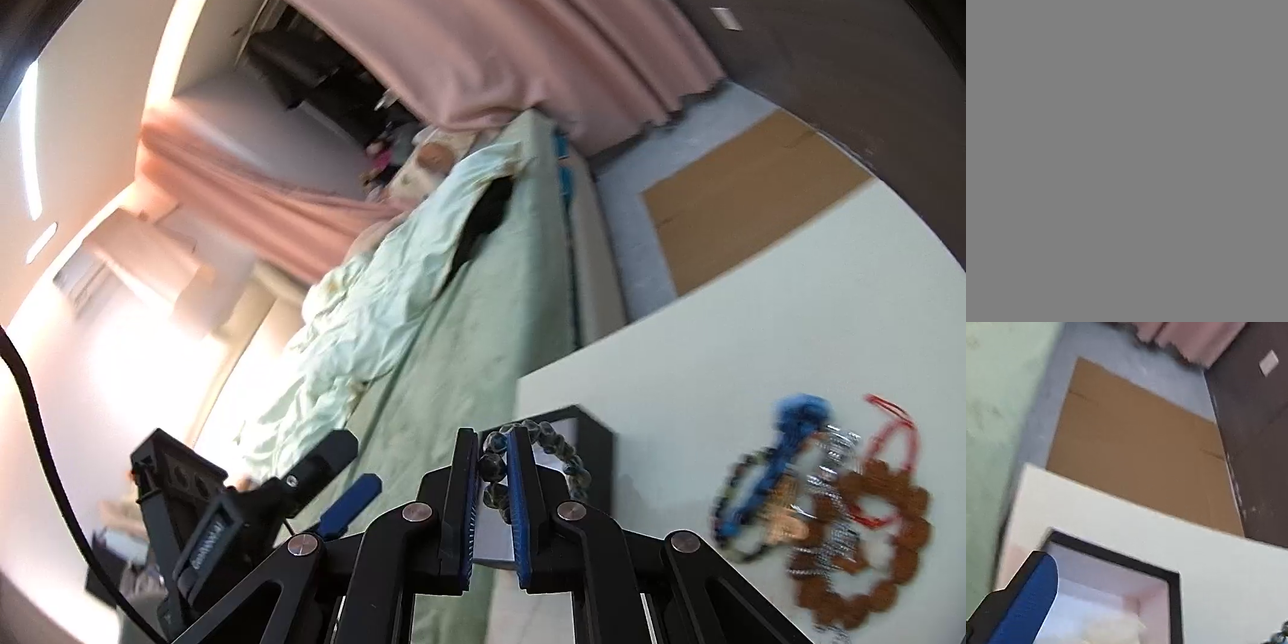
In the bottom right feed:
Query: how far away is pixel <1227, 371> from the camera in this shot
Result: Close to 1.596 m.
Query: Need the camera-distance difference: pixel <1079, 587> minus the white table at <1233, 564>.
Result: Roughly -0.110 m.
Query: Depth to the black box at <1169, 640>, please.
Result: Estimated at 0.232 m.
